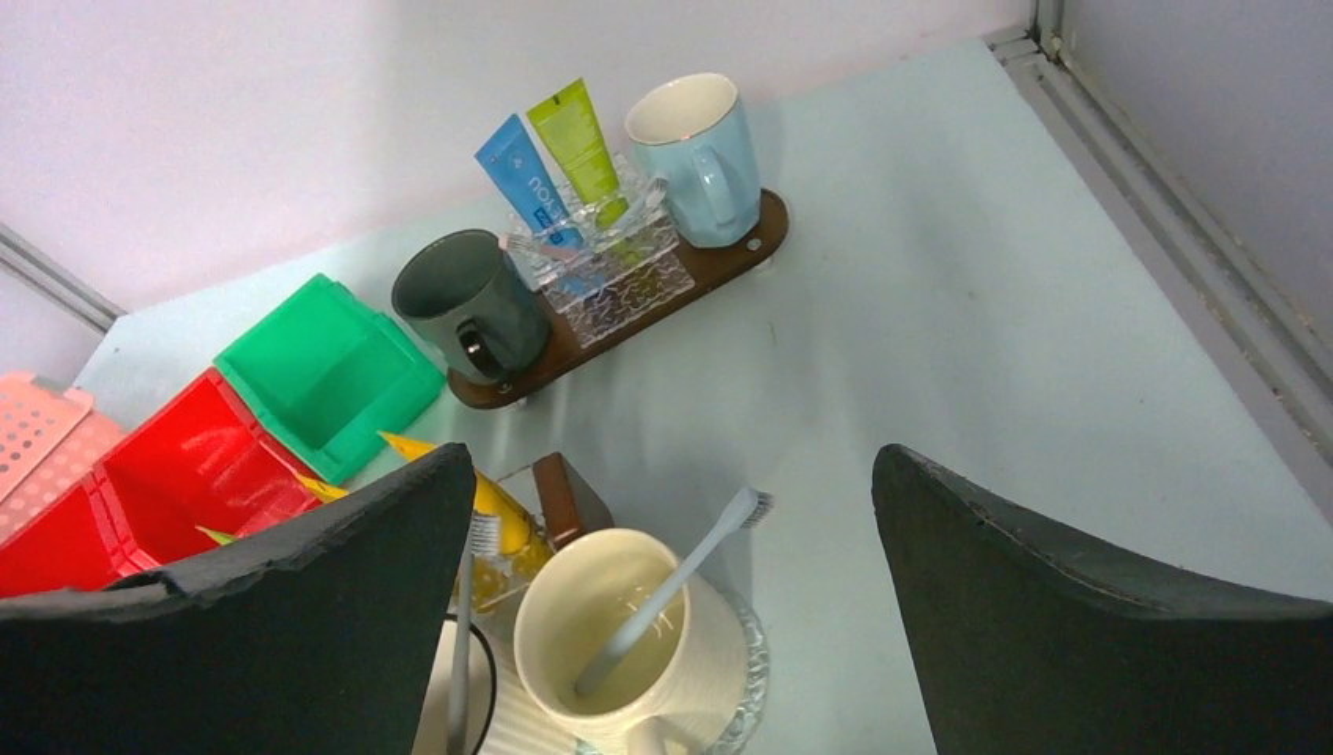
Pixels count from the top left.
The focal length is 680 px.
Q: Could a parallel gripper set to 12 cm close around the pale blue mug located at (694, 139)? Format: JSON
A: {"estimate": true}
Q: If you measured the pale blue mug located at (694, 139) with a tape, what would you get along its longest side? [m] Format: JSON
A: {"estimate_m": 0.125}
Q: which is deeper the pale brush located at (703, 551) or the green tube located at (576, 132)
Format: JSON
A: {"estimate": "green tube"}
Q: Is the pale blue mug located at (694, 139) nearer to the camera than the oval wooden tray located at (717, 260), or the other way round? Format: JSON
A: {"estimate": "pale blue mug"}
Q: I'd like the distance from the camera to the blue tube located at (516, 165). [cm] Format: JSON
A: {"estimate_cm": 45.9}
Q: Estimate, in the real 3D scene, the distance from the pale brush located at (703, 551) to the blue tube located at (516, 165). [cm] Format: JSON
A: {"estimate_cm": 30.1}
